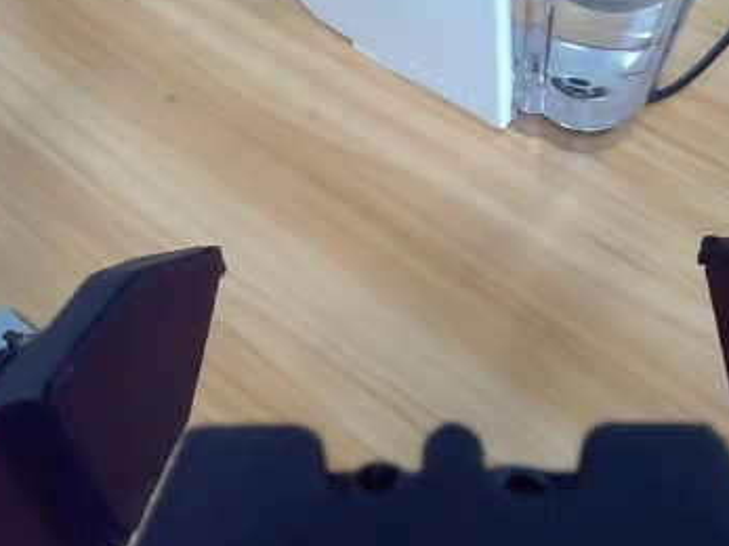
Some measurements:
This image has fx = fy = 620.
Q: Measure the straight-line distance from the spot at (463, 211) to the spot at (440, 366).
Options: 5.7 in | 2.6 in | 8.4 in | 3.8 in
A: 3.8 in
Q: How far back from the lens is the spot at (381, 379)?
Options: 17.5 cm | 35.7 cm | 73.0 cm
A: 35.7 cm
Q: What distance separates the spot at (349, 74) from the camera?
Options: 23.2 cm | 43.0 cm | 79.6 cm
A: 43.0 cm
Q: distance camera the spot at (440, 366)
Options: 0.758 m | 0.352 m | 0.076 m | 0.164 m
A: 0.352 m
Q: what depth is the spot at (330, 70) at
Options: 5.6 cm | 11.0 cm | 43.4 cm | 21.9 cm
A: 43.4 cm
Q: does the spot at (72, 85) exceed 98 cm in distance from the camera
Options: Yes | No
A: No
